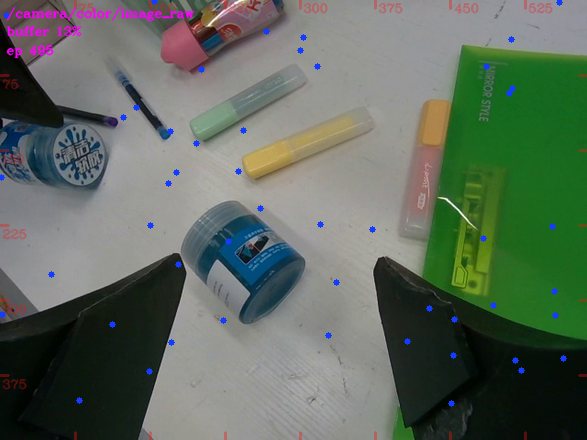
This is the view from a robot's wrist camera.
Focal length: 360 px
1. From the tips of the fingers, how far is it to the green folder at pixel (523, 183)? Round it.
22 centimetres
